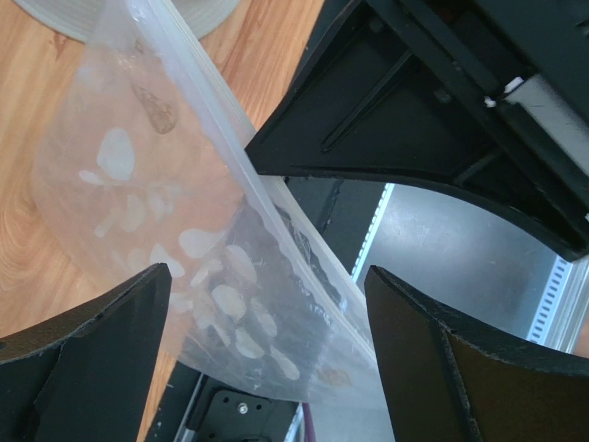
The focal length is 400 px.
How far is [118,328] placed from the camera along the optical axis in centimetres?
9.7

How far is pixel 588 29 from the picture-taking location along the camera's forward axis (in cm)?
9.8

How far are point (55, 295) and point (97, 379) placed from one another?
30.9cm

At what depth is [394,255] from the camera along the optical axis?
500mm

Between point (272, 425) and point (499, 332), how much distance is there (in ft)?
1.38

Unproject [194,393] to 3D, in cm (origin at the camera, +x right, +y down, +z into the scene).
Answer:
(-10.6, 18.3, 41.4)

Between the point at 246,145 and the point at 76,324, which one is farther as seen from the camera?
the point at 246,145

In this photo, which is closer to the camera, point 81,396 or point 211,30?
point 81,396

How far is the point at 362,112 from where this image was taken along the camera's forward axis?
0.14 meters

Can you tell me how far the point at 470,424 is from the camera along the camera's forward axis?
7.5 cm

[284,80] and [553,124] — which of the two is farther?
[284,80]

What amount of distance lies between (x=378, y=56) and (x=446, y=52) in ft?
0.08

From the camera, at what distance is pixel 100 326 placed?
87 millimetres

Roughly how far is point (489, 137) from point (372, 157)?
0.04m

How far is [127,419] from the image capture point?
4.10 inches

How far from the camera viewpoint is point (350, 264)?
47.2cm

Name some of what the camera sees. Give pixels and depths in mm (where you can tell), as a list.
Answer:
- bag (165, 212)
- zipper (232, 139): 166 mm

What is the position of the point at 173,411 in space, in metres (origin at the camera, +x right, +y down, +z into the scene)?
(-0.127, 0.200, 0.406)
